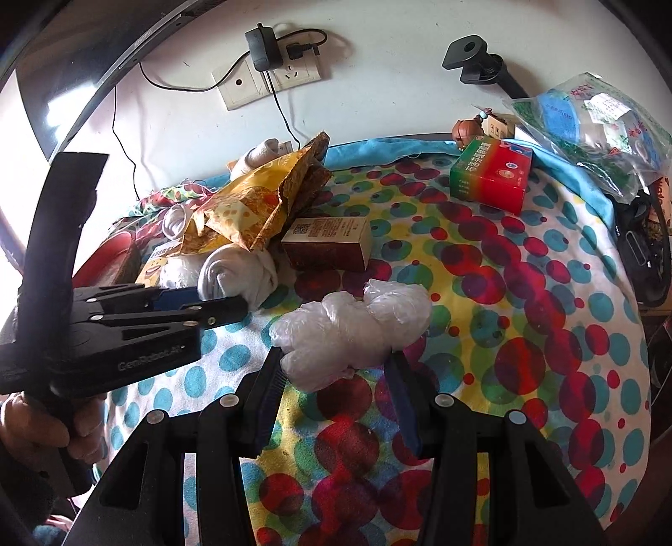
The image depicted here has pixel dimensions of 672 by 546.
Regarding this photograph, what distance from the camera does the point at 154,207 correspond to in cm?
42.5

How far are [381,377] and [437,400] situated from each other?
0.061 metres

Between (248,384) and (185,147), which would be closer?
(248,384)

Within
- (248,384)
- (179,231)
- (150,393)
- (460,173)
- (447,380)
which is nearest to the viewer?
(248,384)

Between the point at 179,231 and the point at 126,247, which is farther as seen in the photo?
the point at 126,247

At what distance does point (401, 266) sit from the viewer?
0.180m

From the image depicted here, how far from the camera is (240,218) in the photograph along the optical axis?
159 mm

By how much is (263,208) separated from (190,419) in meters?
0.138

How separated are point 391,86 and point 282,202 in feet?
0.986

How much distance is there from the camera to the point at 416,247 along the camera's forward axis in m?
0.188

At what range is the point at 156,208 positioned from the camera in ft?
1.405

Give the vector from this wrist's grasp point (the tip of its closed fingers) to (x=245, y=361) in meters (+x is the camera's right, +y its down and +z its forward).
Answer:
(-0.061, 0.015, 0.032)

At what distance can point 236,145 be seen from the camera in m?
0.395

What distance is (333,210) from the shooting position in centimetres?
24.9

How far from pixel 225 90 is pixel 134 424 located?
46.5 centimetres

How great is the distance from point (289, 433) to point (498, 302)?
147mm

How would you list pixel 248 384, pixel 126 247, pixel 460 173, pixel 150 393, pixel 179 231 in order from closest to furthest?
pixel 248 384 < pixel 150 393 < pixel 460 173 < pixel 179 231 < pixel 126 247

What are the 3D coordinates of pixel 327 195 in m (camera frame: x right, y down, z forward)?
(-0.008, -0.099, 0.272)

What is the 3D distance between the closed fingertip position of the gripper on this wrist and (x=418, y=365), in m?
0.045

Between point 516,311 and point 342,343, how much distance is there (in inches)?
4.50

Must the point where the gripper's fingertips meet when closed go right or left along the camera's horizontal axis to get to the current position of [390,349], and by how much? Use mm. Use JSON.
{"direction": "right", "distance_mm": 22}

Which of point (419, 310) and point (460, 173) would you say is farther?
point (460, 173)

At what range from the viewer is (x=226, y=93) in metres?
0.310

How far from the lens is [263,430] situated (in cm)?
7.1

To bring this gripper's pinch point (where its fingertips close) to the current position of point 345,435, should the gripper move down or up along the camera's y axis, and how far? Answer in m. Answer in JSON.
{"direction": "down", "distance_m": 0.040}

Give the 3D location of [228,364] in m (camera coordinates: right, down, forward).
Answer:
(-0.074, 0.055, 0.163)

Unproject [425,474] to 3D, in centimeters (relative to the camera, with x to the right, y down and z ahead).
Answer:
(4.3, 8.9, 9.3)
